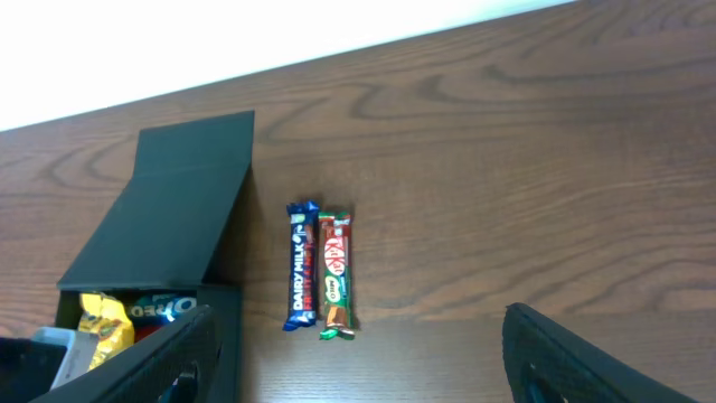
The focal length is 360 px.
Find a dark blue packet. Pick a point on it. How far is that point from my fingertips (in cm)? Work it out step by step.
Where the fingertips would meet: at (353, 333), depth: about 9.5 cm
Dark blue packet: at (302, 211), depth: about 43.0 cm
Ahead = object depth - fingertip depth = 43.0 - 9.5 = 33.5 cm
Right of the fingertips: about -6.1 cm
Down from the fingertips: about -2.1 cm
Distance = sqrt(ahead^2 + right^2 + down^2) = sqrt(33.5^2 + (-6.1)^2 + (-2.1)^2) = 34.1 cm
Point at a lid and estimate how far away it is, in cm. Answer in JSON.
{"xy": [150, 246], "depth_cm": 43.0}
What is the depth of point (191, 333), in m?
0.083
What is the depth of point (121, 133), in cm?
57.4
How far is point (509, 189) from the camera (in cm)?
39.2
